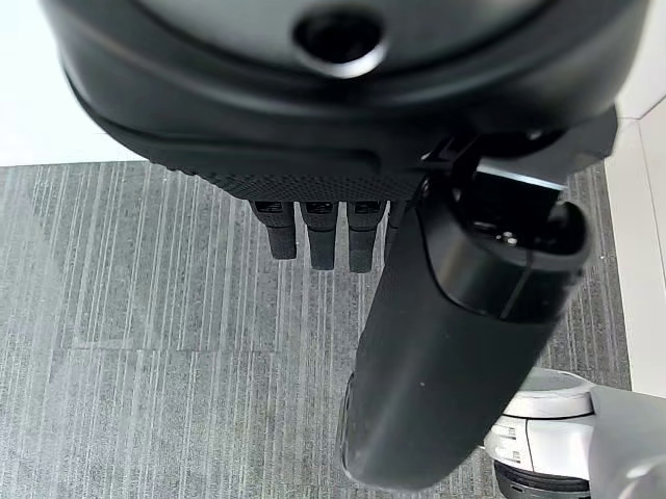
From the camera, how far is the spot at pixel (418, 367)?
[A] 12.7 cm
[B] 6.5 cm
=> [B] 6.5 cm
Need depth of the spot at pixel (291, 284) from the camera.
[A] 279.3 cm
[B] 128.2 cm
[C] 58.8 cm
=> [C] 58.8 cm
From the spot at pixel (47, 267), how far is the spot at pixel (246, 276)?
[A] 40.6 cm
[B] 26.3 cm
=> [A] 40.6 cm
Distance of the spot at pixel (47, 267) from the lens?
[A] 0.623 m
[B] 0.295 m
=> [A] 0.623 m
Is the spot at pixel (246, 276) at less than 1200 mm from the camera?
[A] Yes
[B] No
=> [A] Yes
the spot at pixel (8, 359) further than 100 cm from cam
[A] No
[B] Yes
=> [A] No
